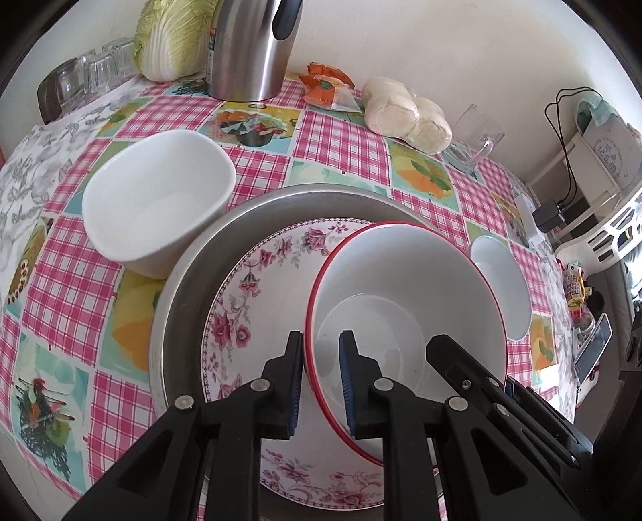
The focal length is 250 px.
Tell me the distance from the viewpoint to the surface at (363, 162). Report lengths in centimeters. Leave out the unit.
28.4
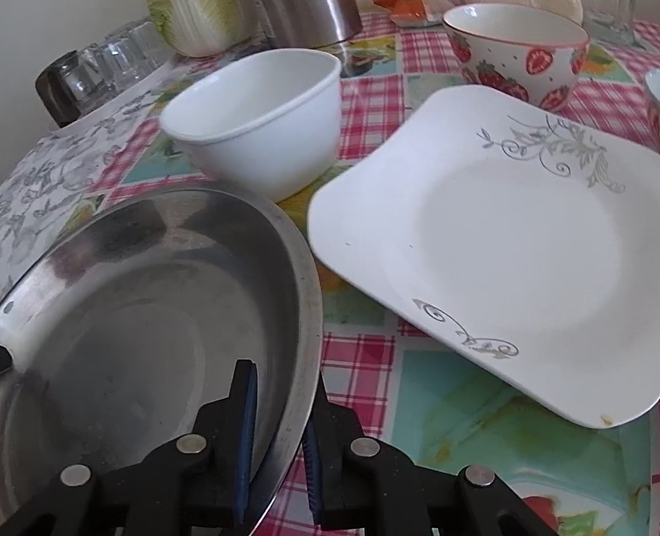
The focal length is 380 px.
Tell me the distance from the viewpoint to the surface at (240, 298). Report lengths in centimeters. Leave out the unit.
16.8
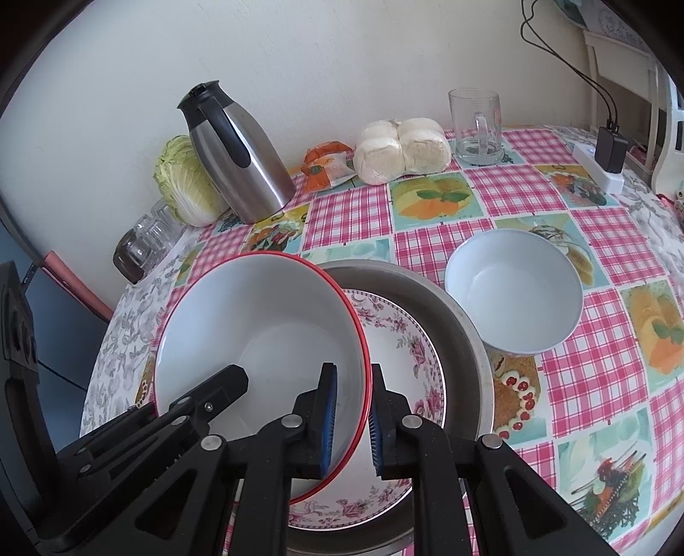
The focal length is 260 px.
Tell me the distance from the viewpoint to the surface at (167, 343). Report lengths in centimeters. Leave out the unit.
11.9
